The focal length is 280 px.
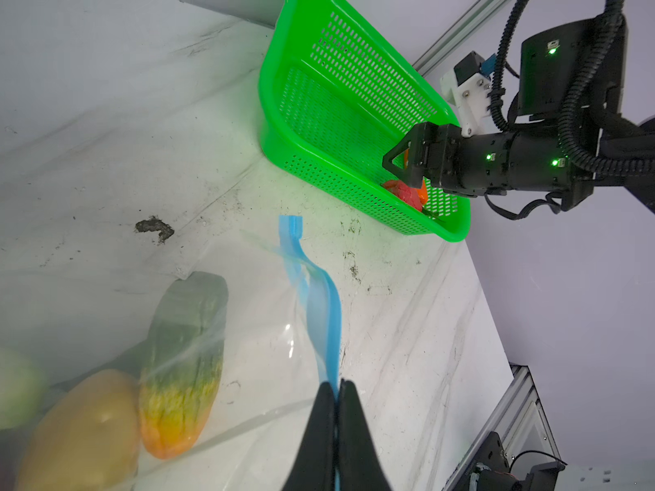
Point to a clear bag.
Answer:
[267,352]

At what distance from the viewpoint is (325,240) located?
1.290 feet

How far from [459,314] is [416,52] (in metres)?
0.57

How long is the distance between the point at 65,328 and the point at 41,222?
8.4 centimetres

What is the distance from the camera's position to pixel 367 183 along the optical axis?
13.38 inches

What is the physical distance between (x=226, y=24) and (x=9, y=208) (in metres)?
0.32

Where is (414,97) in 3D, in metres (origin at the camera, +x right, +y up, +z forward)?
(0.156, 0.247, 0.487)

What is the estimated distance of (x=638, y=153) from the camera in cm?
18.7

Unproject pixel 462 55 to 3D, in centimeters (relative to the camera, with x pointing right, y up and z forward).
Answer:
(30.9, 40.4, 61.2)

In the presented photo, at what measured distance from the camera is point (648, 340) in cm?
47.8

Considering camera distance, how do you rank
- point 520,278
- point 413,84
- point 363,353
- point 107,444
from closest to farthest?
point 107,444, point 363,353, point 413,84, point 520,278

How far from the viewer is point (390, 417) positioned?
0.38 m

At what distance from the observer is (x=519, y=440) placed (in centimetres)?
54.9

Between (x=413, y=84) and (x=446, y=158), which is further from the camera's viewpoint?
(x=413, y=84)

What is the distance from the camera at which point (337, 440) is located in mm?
72

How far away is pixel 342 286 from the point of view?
1.287 ft

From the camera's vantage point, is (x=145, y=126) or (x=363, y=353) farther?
(x=363, y=353)

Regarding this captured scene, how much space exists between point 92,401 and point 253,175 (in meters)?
0.25
